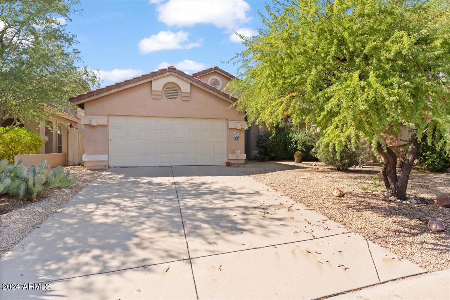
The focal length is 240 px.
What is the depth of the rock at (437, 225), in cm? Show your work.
Edges: (427, 225), (445, 225)
Real size ~ 30.6 cm
Size in the image = 445 - 427 = 18 px
Distance = focal length * real size / size in the image = 240 * 30.6 / 18 = 408.0 cm
